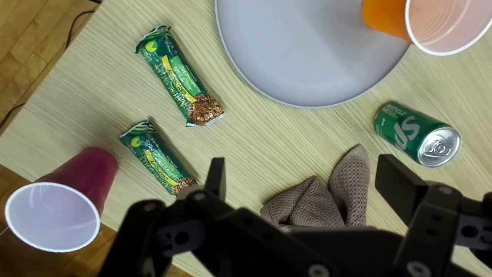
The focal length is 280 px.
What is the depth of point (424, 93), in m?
0.417
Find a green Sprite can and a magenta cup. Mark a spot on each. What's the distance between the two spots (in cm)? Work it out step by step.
Green Sprite can: pixel (407, 129), depth ≈ 34.8 cm
Magenta cup: pixel (92, 173), depth ≈ 33.9 cm
Offset across the image ≈ 38.9 cm
Depth offset = 34.8 - 33.9 = 0.9 cm
Straight-line distance = √(offset across the image² + depth offset²) = √(38.9² + 0.9²) = 38.9 cm
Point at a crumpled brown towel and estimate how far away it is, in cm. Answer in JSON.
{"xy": [307, 204], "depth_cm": 42.7}
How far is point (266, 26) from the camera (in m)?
0.355
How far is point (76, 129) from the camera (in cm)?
38.6
